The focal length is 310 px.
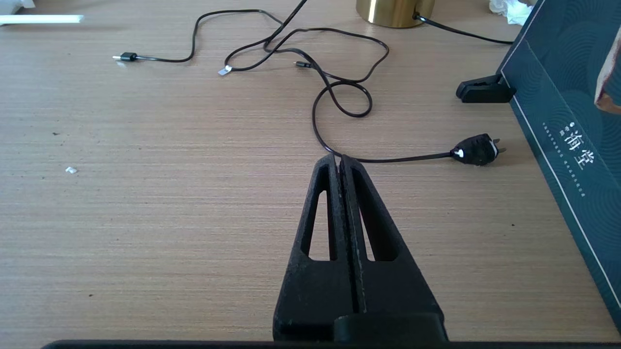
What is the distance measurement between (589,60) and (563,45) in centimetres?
4.1

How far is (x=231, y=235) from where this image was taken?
294 millimetres

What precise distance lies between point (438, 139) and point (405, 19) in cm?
22.4

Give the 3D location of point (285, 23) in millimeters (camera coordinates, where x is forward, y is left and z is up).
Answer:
(464, 38, 227)

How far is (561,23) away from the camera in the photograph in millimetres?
310

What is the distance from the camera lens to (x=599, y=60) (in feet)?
0.884

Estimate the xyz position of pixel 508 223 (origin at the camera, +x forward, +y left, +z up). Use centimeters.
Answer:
(30.6, -19.4, -4.6)

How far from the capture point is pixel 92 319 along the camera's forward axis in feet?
0.829

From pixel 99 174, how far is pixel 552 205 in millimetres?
474

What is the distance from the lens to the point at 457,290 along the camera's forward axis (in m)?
0.270

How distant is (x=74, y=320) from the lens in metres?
0.252

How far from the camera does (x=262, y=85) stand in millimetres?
411

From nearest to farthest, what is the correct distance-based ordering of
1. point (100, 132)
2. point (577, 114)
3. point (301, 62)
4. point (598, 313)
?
point (598, 313), point (577, 114), point (100, 132), point (301, 62)

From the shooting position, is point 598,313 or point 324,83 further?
point 324,83

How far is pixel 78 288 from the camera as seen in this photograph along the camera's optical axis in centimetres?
26.6

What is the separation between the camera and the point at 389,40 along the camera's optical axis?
0.467 m

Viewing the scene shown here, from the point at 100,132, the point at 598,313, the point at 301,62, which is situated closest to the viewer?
the point at 598,313

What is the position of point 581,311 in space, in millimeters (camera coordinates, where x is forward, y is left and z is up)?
(261, -227, -114)

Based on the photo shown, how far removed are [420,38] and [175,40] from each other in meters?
0.367

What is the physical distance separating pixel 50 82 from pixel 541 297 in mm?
609

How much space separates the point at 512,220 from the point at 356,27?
351 millimetres

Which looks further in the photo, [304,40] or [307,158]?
[304,40]

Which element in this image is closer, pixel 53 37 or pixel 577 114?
pixel 577 114
